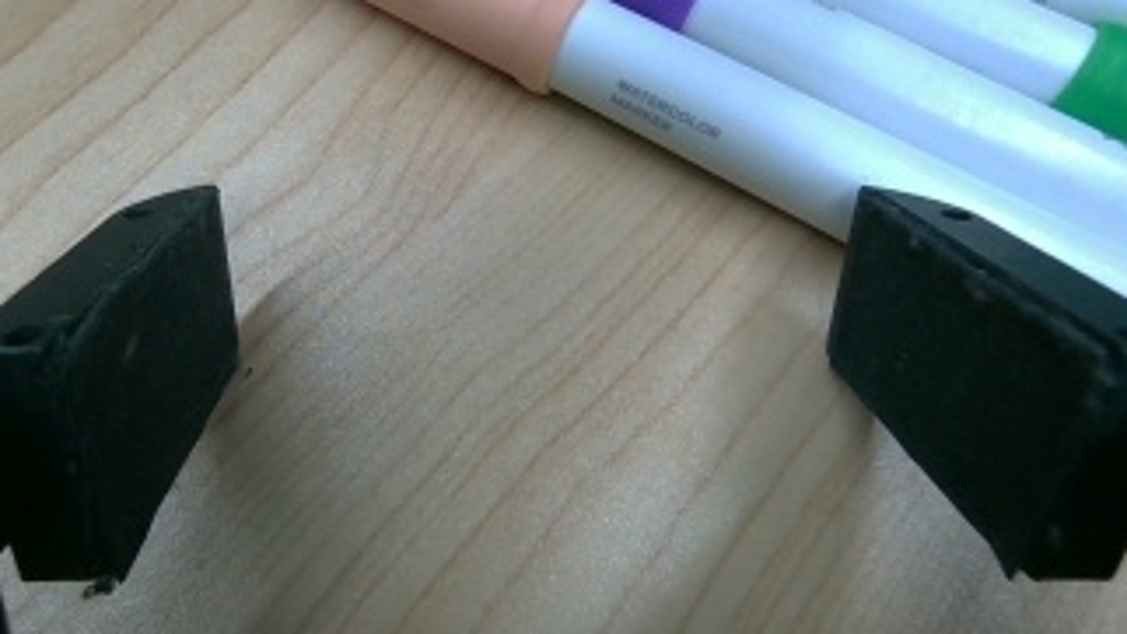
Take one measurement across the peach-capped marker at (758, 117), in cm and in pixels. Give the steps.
True size ≈ 1.4 cm
Opposite edges: (731, 175), (776, 80)
Size in pixels = sqrt((776 - 731)^2 + (175 - 80)^2) = 105 px
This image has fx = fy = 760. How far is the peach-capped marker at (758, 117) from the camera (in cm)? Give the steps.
Distance from the camera = focal length * true size / size in pixels = 760 * 1.4 / 105 = 10.1 cm
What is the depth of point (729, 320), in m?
0.10
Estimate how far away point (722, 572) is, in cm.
9.0
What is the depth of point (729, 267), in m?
0.11
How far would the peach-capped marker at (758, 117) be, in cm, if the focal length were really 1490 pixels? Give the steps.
Distance from the camera = focal length * true size / size in pixels = 1490 * 1.4 / 105 = 19.9 cm
